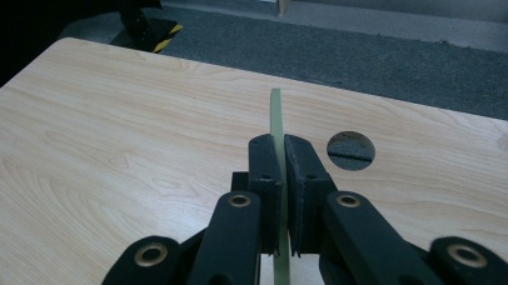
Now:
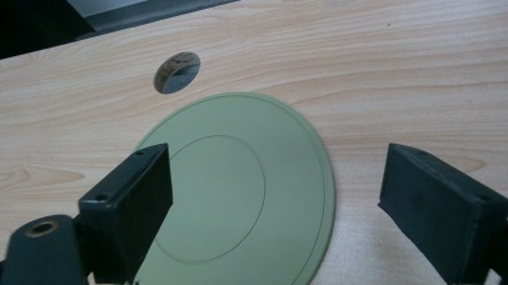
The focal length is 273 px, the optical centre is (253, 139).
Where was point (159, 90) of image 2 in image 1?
[332, 161]
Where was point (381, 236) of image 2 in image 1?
out of view
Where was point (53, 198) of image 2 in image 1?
hidden
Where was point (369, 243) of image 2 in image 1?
out of view
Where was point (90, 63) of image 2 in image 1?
[252, 99]
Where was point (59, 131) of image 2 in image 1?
[225, 160]
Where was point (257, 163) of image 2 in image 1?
hidden
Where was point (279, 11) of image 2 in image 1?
[452, 132]
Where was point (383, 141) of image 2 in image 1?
out of view
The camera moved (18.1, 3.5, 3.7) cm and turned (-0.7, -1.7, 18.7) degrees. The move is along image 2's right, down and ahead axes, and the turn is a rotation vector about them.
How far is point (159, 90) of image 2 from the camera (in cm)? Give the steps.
Match in image 1: (332, 161)
Lens distortion: small
With the camera's turn undone = (332, 161) rotated by (0.7, 1.7, -18.7) degrees = (343, 130)
Shift in x = 343 − 159 = 184 px
Pixels from centre = 343 − 253 = 90 px
Depth = (focal length × move right − pixels from centre × move ahead) ÷ shift = (273 × 18.1 − 90 × 3.7) ÷ 184 = (4941.3 − 333) ÷ 184 = 4608.3 ÷ 184 = 25.0 cm
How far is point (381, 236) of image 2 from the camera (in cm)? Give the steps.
Match in image 1: out of view, so can't triangulate
Estimated depth ≈ 13.4 cm
